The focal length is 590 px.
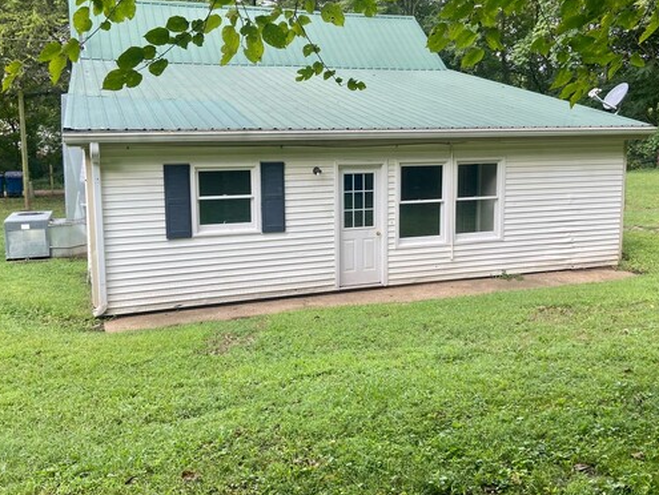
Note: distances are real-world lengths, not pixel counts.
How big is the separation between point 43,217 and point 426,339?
27.4 ft

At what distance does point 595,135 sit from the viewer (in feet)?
30.9

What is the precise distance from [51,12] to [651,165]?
2312 centimetres

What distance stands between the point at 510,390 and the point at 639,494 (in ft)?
4.91

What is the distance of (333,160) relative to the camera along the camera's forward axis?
27.9 ft

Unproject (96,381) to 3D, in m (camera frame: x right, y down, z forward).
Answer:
(-2.04, 1.17, 5.21)

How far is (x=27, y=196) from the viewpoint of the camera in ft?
55.7

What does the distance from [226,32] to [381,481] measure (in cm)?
246

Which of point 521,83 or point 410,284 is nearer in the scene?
point 410,284

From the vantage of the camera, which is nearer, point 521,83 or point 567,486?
point 567,486

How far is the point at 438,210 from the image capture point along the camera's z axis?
9.24 m

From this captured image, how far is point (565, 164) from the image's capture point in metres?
9.67

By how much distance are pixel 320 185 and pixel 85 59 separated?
17.4 feet

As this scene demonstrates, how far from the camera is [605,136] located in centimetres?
966

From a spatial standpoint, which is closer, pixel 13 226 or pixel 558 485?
pixel 558 485

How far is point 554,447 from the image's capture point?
141 inches

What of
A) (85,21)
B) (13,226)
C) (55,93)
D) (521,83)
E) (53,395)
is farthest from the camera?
(521,83)

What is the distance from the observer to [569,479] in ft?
10.6

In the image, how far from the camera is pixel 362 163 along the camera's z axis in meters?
8.64

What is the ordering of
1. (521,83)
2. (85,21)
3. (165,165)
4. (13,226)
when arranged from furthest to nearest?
(521,83) → (13,226) → (165,165) → (85,21)

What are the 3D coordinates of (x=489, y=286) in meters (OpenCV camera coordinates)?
(2.43, 0.60, 9.00)

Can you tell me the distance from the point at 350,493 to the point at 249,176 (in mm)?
5609

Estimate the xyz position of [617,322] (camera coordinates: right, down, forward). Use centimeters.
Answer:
(314, 82, 646)
